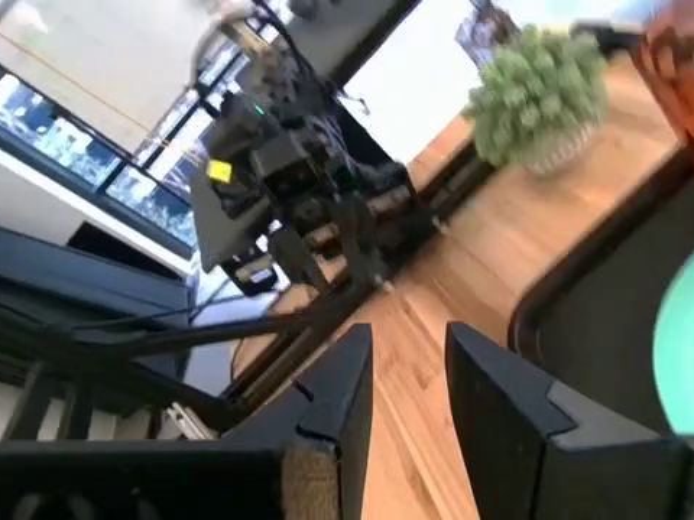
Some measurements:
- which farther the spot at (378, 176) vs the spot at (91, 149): the spot at (91, 149)
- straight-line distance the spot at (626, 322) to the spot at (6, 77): 138.1 inches
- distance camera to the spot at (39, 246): 118.7 inches
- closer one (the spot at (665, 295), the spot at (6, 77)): the spot at (665, 295)
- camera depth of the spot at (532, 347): 16.8 inches
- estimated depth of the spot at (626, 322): 15.1 inches
